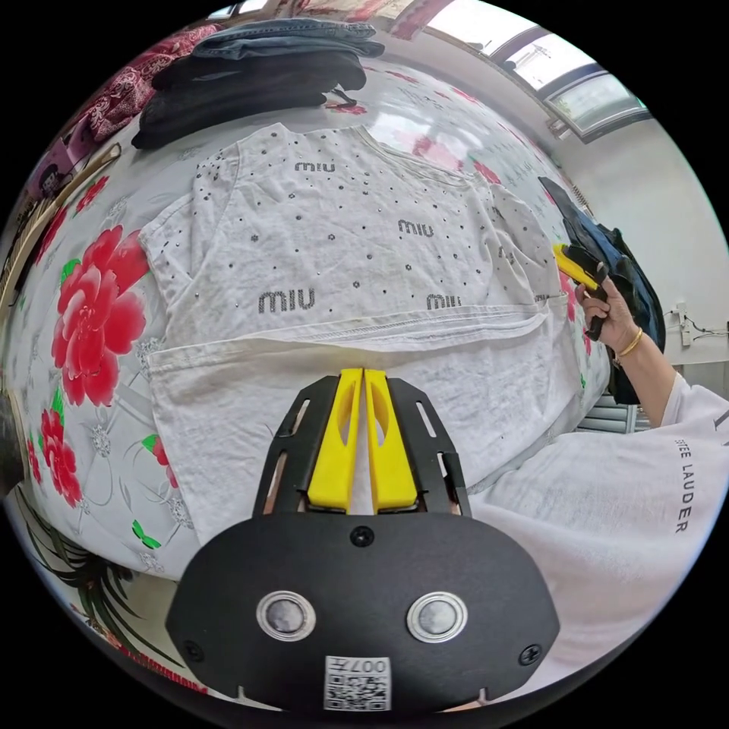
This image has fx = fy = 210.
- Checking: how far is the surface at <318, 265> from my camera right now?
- about 17.4 centimeters
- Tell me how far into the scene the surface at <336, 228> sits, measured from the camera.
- about 18.1 centimeters
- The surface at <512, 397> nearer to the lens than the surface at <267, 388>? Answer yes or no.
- no
